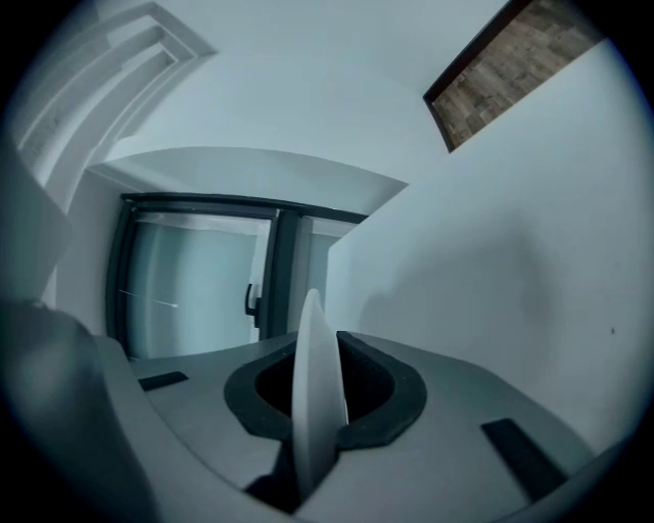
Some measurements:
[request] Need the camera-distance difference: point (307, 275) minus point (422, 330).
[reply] 0.53 meters
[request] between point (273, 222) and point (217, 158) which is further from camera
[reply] point (273, 222)
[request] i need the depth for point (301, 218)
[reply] 0.65 meters
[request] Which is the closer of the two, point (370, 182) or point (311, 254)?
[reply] point (370, 182)
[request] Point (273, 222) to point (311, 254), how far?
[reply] 0.21 meters
